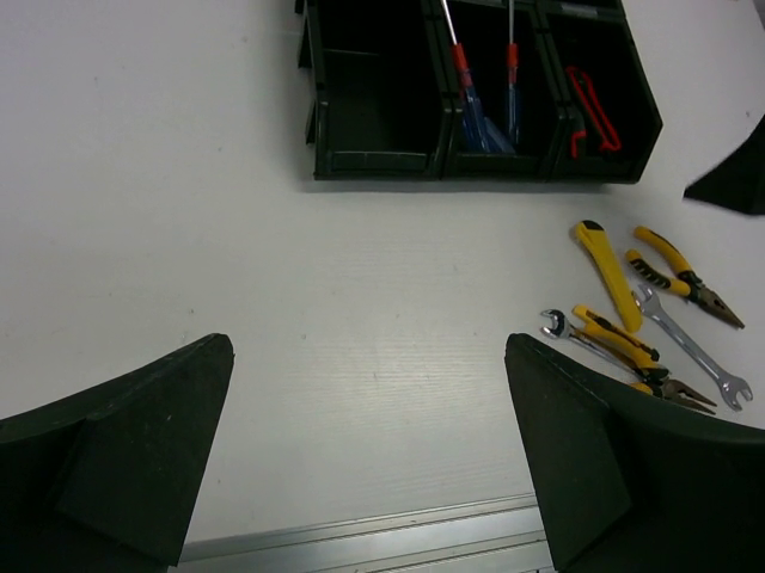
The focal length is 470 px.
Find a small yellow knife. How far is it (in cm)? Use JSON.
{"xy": [591, 233], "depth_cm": 48.6}
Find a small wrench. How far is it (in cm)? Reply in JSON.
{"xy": [732, 384], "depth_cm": 49.4}
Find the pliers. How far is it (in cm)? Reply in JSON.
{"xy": [689, 287], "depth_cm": 50.2}
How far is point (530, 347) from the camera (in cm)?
12.9
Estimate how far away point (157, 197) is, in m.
0.391
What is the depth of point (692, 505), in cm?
6.1
